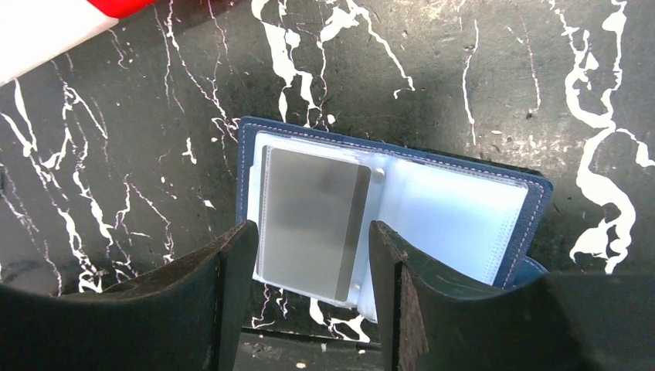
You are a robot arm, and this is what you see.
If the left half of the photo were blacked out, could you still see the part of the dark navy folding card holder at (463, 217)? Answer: yes
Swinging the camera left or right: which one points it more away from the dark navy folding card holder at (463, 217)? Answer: left
